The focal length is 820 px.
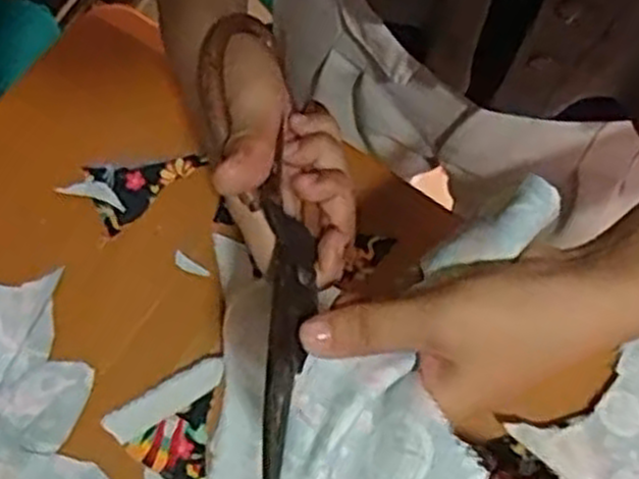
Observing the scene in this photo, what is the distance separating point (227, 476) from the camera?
0.509 meters

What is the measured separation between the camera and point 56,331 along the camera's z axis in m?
0.526

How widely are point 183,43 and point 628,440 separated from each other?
13.69 inches

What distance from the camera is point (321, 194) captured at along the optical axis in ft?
1.167

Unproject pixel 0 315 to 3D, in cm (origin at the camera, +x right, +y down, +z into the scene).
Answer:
(-20.3, 4.8, 52.5)

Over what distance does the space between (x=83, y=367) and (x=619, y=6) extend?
0.385m

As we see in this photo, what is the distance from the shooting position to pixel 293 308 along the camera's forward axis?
0.313 meters

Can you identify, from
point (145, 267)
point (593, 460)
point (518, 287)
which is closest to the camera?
point (518, 287)

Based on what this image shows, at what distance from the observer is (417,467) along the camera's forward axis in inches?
11.39

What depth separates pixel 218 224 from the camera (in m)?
0.539

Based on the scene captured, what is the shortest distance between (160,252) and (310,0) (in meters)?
0.189

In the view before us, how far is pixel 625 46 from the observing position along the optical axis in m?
0.307

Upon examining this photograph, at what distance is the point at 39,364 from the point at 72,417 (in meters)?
0.040

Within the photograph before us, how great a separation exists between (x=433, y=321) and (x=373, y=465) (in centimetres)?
5.8

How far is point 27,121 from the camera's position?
552 mm

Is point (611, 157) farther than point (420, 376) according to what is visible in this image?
Yes

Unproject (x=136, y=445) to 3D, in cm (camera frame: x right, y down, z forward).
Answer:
(-11.4, 12.8, 51.5)

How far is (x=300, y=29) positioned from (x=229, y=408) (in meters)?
0.249

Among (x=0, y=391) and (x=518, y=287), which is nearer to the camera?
(x=518, y=287)

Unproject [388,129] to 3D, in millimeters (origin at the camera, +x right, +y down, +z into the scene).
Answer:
(49, -78, 579)

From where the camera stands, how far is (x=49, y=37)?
26.54 inches

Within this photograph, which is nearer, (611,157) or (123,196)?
(611,157)

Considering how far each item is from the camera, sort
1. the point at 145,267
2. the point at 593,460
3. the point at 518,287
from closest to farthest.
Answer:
the point at 518,287
the point at 593,460
the point at 145,267
